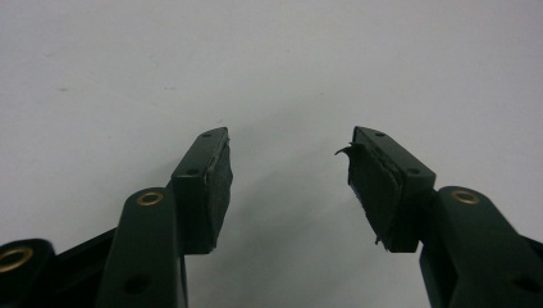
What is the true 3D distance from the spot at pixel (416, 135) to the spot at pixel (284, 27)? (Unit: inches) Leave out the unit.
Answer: 3.8
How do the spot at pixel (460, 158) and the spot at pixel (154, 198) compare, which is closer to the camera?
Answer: spot at pixel (154, 198)
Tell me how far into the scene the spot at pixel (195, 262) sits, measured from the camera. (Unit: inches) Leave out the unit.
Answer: 4.1
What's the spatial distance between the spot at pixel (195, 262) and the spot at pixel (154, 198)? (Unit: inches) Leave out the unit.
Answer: 1.7
